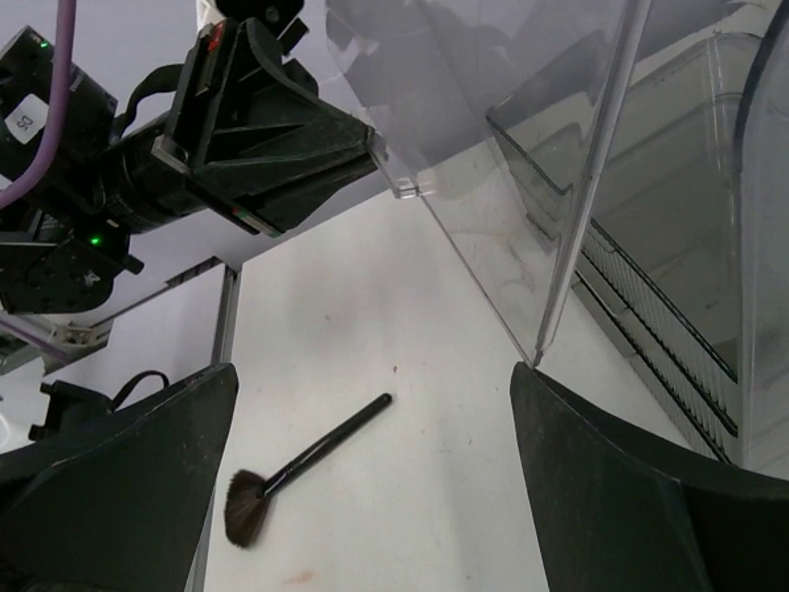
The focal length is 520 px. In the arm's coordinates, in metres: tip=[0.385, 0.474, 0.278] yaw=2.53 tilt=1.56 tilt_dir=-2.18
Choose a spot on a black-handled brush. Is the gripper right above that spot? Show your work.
Black-handled brush: at (252, 492)
Where the gripper would land: (567, 568)
Offset right in the image ≈ -0.263 m
Offset up in the image ≈ 0.089 m
Image right, in the arm's axes = (cos(yaw), sin(yaw)) = (cos(2.53), sin(2.53)) = (-0.819, 0.574)
Image up, in the arm's axes = (-sin(yaw), cos(yaw)) = (-0.574, -0.819)
Move = offset right × image right + offset up × image up = -0.263 × (-0.819, 0.574) + 0.089 × (-0.574, -0.819) = (0.164, -0.224) m
New position = tip + move = (0.385, 0.474) + (0.164, -0.224) = (0.549, 0.250) m
Distance to move = √(0.164² + (-0.224)²) = 0.278 m
Lined up (within 0.02 m)? 0.278 ≥ 0.02, so no
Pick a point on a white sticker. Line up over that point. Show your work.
White sticker: at (28, 118)
Where the gripper would land: (567, 568)
Offset right in the image ≈ -0.166 m
Offset up in the image ≈ 0.160 m
Image right, in the arm's axes = (cos(yaw), sin(yaw)) = (cos(2.53), sin(2.53)) = (-0.819, 0.574)
Image up, in the arm's axes = (-sin(yaw), cos(yaw)) = (-0.574, -0.819)
Move = offset right × image right + offset up × image up = -0.166 × (-0.819, 0.574) + 0.160 × (-0.574, -0.819) = (0.044, -0.226) m
New position = tip + move = (0.385, 0.474) + (0.044, -0.226) = (0.429, 0.248) m
Distance to move = √(0.044² + (-0.226)²) = 0.230 m
Lined up already (within 0.02 m)? 0.230 ≥ 0.02, so no
